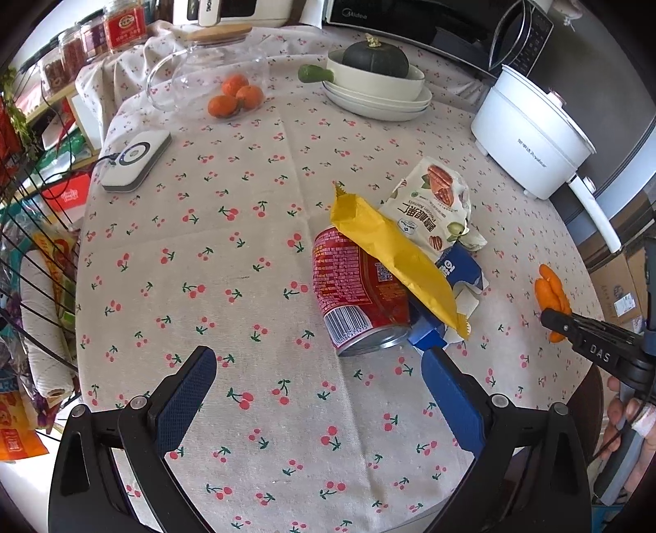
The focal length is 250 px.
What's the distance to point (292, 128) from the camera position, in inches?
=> 10.7 in
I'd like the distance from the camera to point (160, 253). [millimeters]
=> 178 mm
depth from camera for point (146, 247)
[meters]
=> 0.177 m
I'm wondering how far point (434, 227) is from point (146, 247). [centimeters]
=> 24.6 cm
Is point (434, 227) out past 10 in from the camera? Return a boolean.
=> false
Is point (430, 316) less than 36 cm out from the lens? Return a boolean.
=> true
